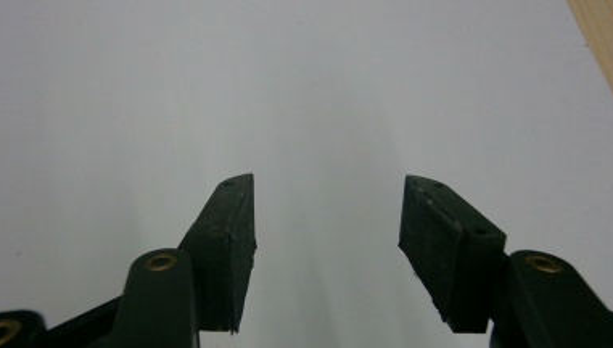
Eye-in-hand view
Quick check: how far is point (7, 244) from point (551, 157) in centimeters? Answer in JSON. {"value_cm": 37.4}
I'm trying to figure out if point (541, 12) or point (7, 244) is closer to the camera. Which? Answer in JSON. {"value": "point (7, 244)"}
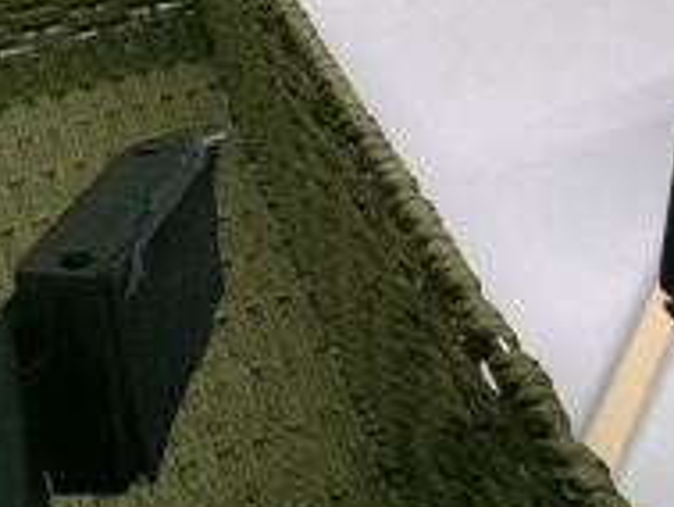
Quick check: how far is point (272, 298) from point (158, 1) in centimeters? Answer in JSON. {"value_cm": 18.5}
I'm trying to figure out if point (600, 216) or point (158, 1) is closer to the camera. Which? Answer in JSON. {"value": "point (600, 216)"}
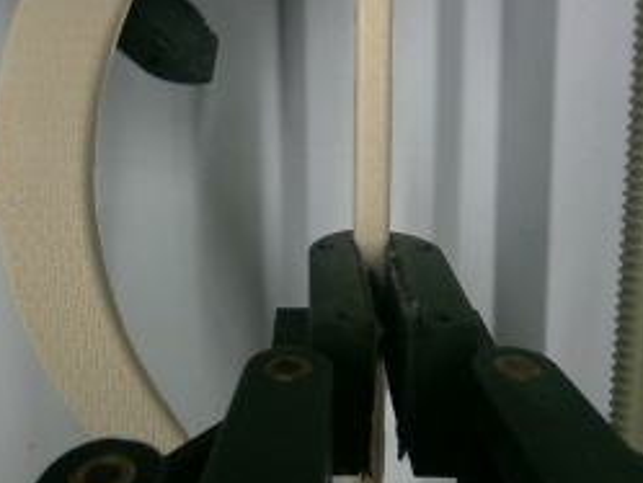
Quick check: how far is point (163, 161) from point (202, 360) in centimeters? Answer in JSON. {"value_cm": 5.6}
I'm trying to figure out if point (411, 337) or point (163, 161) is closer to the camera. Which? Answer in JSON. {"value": "point (411, 337)"}
